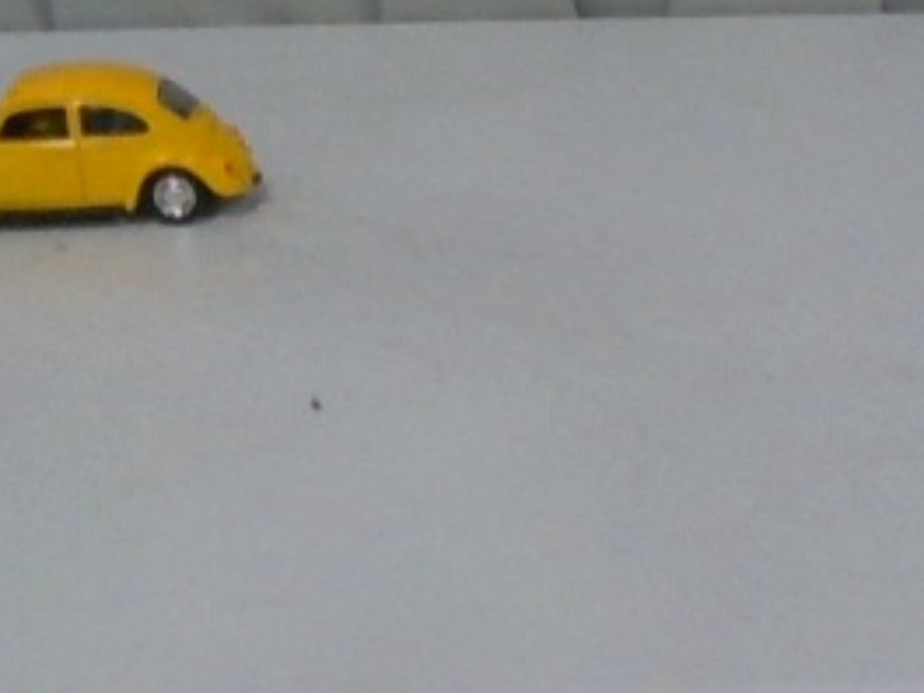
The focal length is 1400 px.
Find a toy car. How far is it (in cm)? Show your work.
Pixel: (92, 134)
Edge pixels: (64, 64), (72, 211)
Apparent size = sqrt((72 - 64)^2 + (211 - 64)^2) = 147 px
Real size ≈ 4.9 cm
Depth = focal length * real size / apparent size = 1400 * 4.9 / 147 = 46.7 cm
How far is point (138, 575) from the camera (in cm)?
29.7
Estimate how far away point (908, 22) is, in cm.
63.1
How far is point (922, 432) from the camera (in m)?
0.344
